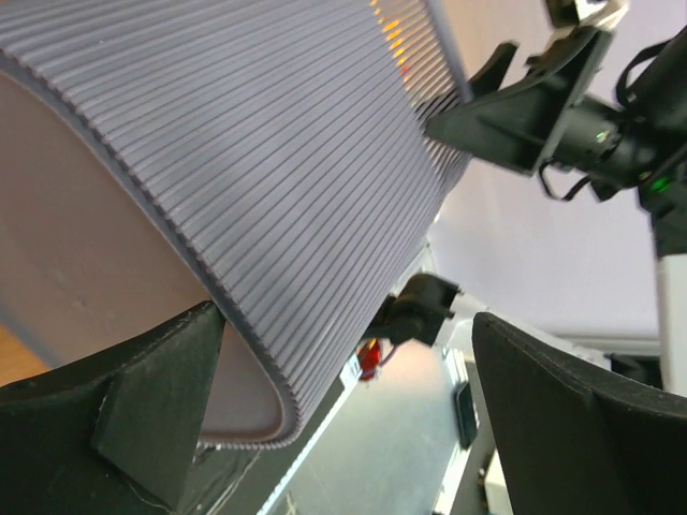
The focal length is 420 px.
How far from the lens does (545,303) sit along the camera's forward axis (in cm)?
80.9

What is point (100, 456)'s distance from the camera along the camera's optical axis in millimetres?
75

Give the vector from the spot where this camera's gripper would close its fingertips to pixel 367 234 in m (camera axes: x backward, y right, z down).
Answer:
(-0.053, 0.009, -0.031)

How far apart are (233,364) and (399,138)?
0.16 metres

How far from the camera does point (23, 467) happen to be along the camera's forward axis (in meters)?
0.06

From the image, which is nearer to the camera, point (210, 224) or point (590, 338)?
point (210, 224)

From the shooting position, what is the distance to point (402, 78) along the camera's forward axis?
262 millimetres

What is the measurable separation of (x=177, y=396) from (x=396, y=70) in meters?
0.23

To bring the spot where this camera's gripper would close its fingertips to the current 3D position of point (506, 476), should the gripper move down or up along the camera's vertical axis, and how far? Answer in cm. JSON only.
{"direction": "down", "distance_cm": 4.1}

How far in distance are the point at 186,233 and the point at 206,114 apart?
0.145 feet

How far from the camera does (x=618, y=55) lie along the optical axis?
1.905 ft

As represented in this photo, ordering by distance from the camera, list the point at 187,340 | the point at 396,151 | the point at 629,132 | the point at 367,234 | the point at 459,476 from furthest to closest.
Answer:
the point at 459,476
the point at 629,132
the point at 396,151
the point at 367,234
the point at 187,340

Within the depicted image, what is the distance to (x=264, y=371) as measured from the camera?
0.493ft

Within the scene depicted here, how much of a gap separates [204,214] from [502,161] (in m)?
0.23

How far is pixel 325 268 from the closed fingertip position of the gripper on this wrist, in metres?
0.03

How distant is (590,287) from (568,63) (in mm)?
592

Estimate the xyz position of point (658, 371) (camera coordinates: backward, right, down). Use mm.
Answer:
(-473, 352, 126)

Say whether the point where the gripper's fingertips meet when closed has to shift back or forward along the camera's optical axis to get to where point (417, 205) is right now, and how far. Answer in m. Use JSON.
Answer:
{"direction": "forward", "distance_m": 0.102}

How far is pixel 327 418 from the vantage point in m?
0.55

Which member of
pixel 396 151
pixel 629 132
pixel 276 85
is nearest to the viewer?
pixel 276 85

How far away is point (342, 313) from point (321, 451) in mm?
423

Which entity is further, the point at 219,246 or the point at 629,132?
the point at 629,132

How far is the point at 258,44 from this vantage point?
0.550 ft

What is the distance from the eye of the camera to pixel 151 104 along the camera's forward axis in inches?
5.01

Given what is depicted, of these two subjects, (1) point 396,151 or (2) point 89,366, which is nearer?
(2) point 89,366

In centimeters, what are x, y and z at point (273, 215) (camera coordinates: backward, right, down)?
(-15.4, -2.8, -1.7)

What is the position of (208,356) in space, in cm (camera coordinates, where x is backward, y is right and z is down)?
(-13.1, -4.4, 3.0)
